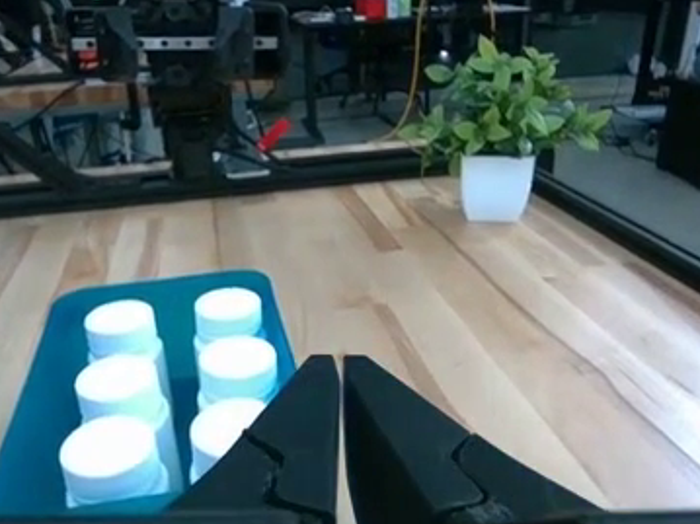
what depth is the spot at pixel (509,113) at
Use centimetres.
56.4 cm
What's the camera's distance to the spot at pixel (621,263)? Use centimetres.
53.9 cm
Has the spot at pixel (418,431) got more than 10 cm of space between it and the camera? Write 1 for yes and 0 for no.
0
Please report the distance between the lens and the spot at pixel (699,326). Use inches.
17.6 in
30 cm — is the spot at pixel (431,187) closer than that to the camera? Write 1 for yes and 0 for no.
0
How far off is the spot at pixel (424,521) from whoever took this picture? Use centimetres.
6.1 cm
